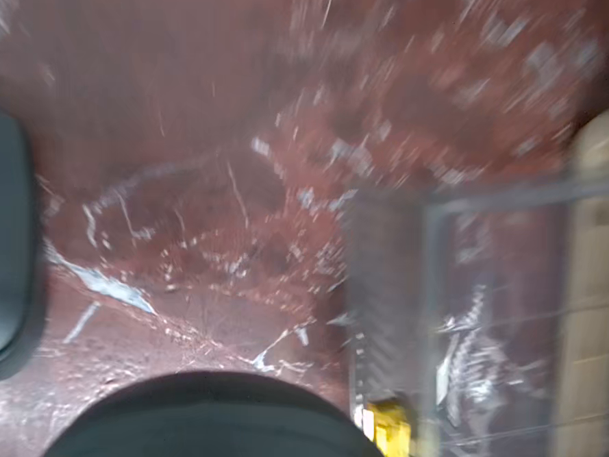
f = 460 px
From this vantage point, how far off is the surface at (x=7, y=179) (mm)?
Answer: 142 mm.
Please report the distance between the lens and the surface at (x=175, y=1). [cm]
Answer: 17.3 cm.
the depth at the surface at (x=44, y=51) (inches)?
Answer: 6.3 in.
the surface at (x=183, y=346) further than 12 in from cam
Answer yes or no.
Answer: No.
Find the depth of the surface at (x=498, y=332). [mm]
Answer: 245 mm.
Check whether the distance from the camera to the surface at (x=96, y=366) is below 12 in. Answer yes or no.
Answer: Yes.
